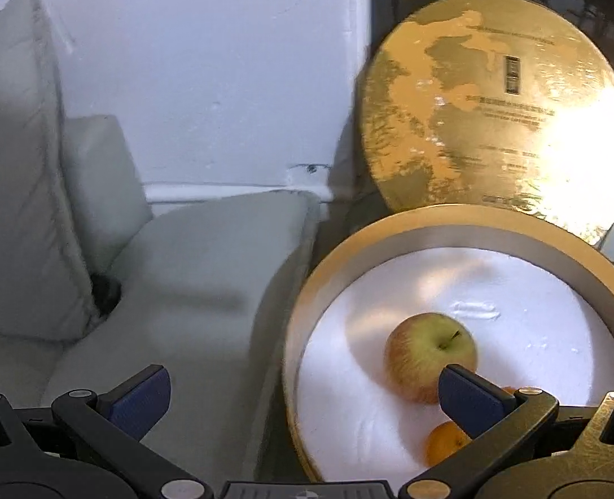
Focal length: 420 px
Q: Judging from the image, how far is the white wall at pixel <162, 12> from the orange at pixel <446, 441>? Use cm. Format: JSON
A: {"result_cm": 53.2}
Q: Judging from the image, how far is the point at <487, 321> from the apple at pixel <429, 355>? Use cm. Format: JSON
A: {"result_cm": 12.3}
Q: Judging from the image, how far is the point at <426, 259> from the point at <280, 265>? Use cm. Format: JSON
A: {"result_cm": 16.0}
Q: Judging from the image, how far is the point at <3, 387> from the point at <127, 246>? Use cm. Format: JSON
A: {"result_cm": 27.8}
